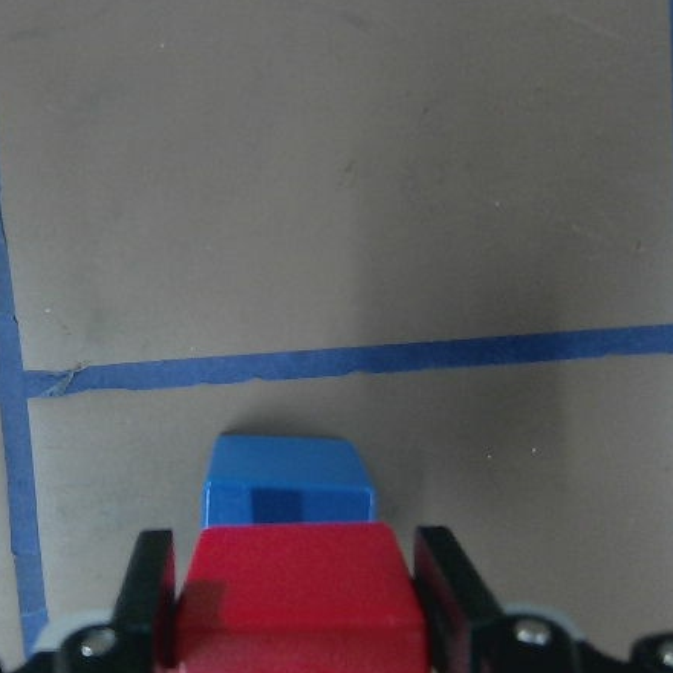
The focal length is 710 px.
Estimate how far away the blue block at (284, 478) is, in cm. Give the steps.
Real size ~ 4.9 cm
Edges: (203, 482), (367, 475)
Size in pixels = sqrt((367 - 203)**2 + (482 - 475)**2) = 164 px
Depth = focal length * real size / size in pixels = 710 * 4.9 / 164 = 21.2 cm
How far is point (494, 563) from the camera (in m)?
0.252
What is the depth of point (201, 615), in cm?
14.0
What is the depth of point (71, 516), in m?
0.256
